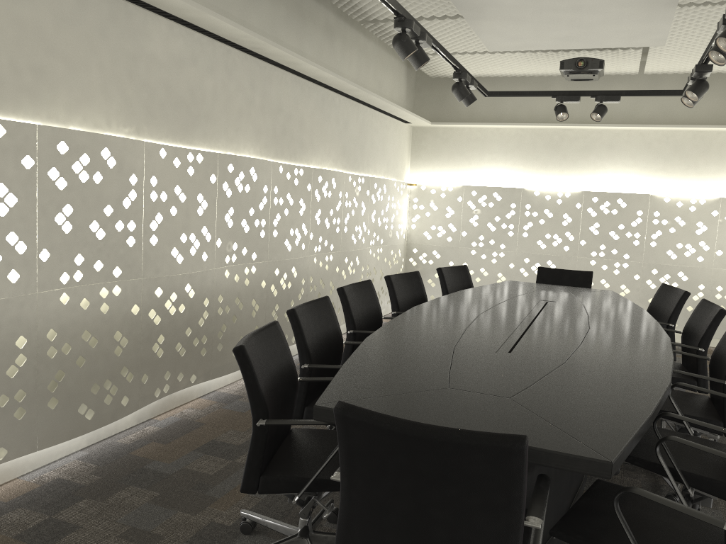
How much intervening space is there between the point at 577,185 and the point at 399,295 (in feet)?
10.9

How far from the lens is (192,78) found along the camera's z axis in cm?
332

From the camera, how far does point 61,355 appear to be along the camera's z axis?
2.62 meters

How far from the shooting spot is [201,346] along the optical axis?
354 centimetres

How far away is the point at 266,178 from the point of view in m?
4.00

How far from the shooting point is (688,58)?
5.09 m

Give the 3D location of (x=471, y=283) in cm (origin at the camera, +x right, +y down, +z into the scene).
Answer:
(81, 9, 470)

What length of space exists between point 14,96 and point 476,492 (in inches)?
86.1

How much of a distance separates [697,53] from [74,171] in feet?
15.3

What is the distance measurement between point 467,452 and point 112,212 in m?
2.14

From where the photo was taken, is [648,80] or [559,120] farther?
[648,80]

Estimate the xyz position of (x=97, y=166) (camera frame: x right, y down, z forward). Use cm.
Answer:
(-113, -45, 268)

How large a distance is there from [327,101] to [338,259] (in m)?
1.27

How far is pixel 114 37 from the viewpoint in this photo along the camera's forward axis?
2.80 m

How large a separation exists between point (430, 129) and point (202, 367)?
4.20m

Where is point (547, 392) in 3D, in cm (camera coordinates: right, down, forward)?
(55, 36, 188)

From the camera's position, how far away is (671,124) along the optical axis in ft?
19.6

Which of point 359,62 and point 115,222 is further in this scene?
point 359,62

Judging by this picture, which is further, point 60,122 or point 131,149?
point 131,149

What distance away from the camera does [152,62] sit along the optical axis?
3036 millimetres

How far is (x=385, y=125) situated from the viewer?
6.10 meters

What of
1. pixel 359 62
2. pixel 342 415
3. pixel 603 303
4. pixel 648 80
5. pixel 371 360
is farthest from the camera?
pixel 648 80

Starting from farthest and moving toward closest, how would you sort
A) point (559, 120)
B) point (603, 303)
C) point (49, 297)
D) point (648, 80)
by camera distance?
1. point (648, 80)
2. point (559, 120)
3. point (603, 303)
4. point (49, 297)
